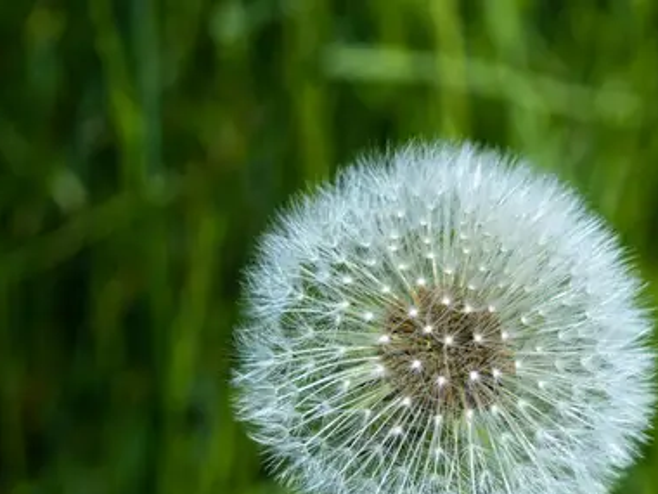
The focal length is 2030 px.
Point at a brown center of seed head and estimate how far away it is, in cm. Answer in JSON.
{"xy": [445, 352], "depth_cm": 21.0}
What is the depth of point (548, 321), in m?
0.218
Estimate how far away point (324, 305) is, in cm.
21.5
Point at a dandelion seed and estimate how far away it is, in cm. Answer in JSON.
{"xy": [445, 356], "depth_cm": 21.0}
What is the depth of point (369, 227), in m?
0.218
